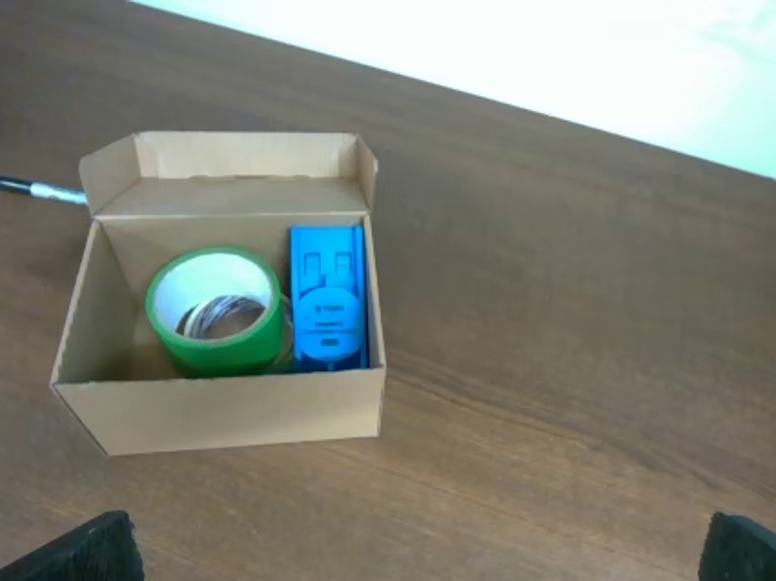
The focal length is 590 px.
1. If the box @ (190,190) were pushed directly toward the centre of the photo, which way would it move in the image, left or right?
Right.
2. Would a gripper entering from the right border of the photo reach the green tape roll sooner than one entering from the left border?
No.
